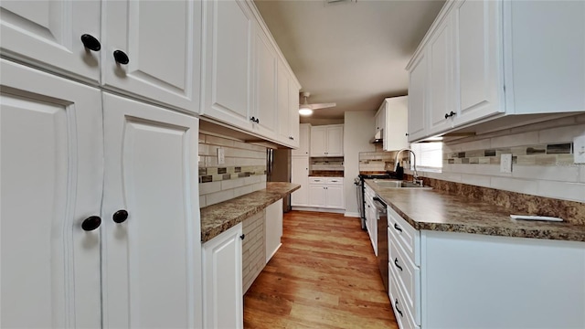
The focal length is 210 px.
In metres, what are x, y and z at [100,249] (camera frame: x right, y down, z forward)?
(-0.48, 0.21, 0.53)

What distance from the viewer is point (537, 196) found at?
3.82ft

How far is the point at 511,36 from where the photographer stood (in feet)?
3.16

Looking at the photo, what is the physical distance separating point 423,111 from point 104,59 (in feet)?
6.80

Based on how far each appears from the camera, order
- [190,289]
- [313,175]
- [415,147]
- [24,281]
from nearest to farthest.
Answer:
1. [24,281]
2. [190,289]
3. [415,147]
4. [313,175]

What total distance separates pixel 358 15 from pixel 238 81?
4.07 feet

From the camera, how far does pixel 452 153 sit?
205 centimetres

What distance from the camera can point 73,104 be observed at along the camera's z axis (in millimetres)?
469

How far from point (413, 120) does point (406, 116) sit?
1475mm

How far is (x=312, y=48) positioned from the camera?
7.41 ft

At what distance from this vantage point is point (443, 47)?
149 centimetres

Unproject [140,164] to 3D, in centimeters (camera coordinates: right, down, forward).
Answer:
(-45, 0, 63)

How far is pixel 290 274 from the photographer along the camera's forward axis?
2.24m

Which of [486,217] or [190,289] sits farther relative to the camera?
[486,217]

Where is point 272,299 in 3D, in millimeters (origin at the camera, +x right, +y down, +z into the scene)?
(-169, 1162, 1846)

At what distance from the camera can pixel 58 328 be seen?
0.45 metres

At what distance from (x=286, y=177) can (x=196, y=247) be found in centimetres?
409

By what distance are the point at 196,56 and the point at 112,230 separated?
2.37 ft

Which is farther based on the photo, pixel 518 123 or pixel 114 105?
pixel 518 123

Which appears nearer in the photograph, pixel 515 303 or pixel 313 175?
pixel 515 303

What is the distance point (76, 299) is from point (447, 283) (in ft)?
4.72

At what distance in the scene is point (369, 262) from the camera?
8.20 feet

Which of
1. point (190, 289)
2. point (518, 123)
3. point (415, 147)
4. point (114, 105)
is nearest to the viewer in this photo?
point (114, 105)
